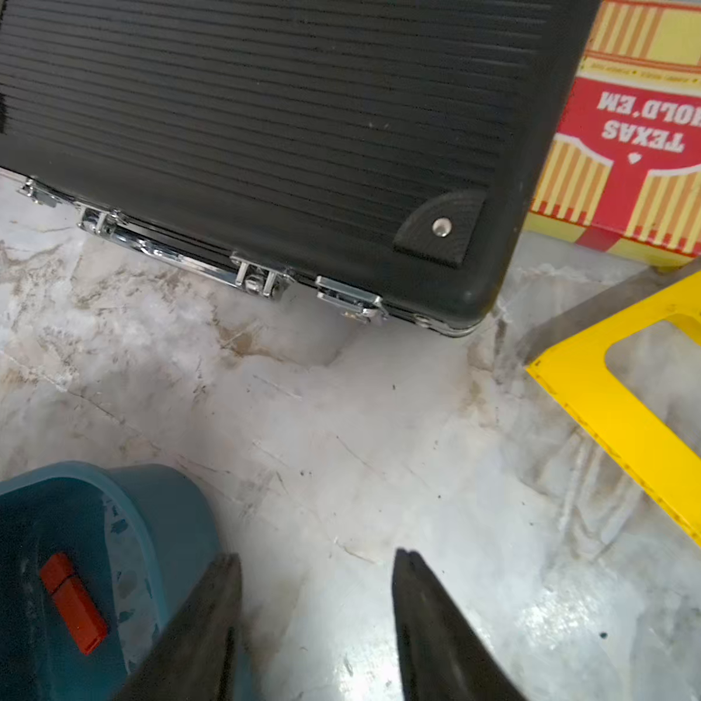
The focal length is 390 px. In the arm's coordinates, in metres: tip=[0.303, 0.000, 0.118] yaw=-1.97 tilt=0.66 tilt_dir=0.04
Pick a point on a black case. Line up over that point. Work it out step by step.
Black case: at (274, 142)
Going straight down, the gripper lands at: (387, 487)
Gap right in the image ≈ -0.033 m
Gap up in the image ≈ 0.134 m
Image right, in the arm's axes = (cos(yaw), sin(yaw)) = (cos(-1.97), sin(-1.97)) = (-0.389, -0.921)
Image up, in the arm's axes = (-sin(yaw), cos(yaw)) = (0.921, -0.389)
Move = gap right * image right + gap up * image up = -0.033 * (-0.389, -0.921) + 0.134 * (0.921, -0.389) = (0.136, -0.022) m
Target = tip + move = (0.303, 0.000) + (0.136, -0.022) = (0.439, -0.022) m
Distance to move = sqrt(0.136^2 + (-0.022)^2) = 0.138 m
Already lined up (within 0.02 m)? 0.138 >= 0.02, so no
